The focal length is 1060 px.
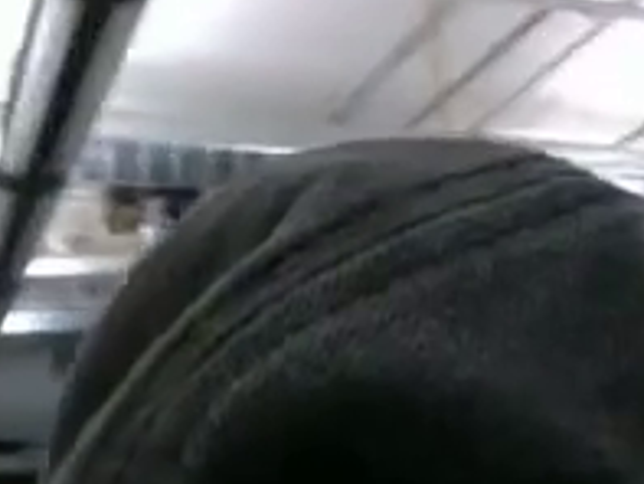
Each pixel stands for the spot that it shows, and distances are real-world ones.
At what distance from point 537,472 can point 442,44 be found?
4256mm

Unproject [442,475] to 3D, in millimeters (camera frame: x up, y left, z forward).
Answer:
(-18, -9, 79)

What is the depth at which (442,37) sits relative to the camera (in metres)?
4.17

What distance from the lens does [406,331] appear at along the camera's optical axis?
82 millimetres

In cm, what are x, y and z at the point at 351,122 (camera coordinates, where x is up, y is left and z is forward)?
(53.6, -15.5, 485.3)

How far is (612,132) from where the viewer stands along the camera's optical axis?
4.92 metres

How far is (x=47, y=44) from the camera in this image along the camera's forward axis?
8.169 feet

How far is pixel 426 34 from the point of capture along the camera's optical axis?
413.3 centimetres

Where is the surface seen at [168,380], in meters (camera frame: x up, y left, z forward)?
(-0.012, 0.012, 0.093)

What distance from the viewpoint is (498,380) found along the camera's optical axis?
0.08 meters

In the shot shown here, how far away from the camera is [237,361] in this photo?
0.09m

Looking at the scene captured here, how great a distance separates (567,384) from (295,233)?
30 mm

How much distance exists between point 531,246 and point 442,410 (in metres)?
0.02

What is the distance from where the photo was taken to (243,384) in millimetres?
86

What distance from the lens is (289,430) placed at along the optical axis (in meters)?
0.08
